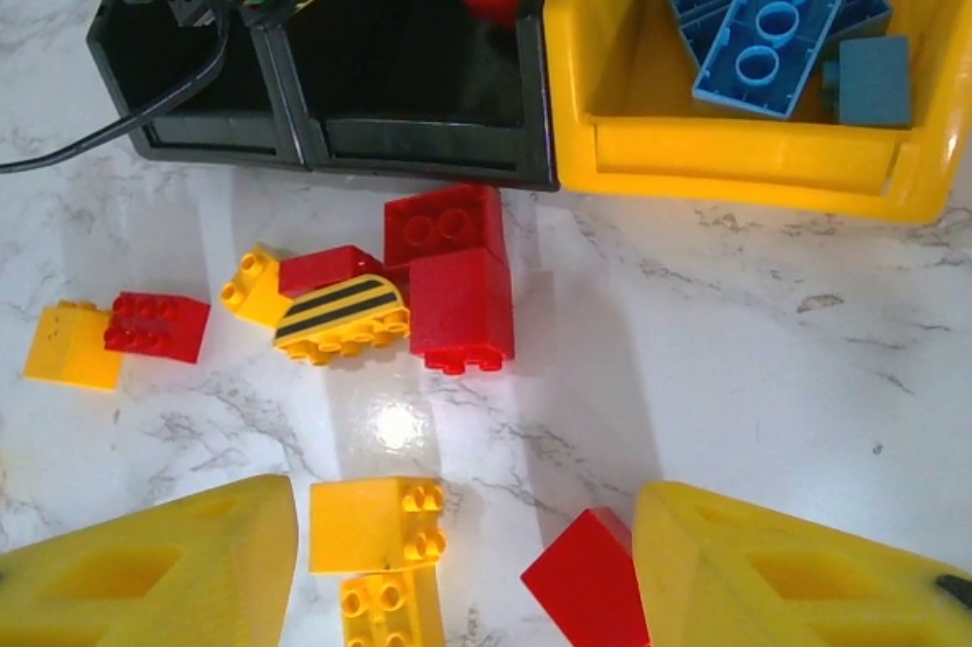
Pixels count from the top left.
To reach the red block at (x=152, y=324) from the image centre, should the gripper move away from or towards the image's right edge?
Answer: away from
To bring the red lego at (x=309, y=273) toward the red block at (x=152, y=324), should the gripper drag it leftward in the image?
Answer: yes
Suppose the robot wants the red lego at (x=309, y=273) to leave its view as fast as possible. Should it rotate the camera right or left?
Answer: right
